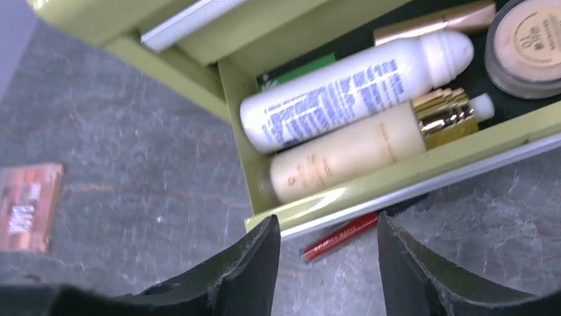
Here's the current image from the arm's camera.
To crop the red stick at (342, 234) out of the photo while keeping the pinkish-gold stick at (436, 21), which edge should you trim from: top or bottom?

Bottom

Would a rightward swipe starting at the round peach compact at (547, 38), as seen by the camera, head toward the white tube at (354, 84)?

No

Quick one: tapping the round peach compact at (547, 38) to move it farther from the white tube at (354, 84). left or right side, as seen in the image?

Left

